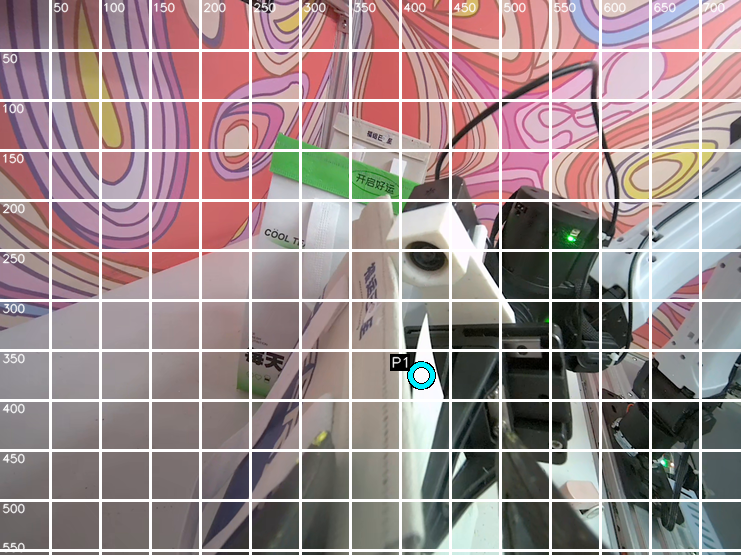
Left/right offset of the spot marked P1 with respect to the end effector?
0.4 cm to the right
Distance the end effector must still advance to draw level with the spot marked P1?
about 3.8 cm
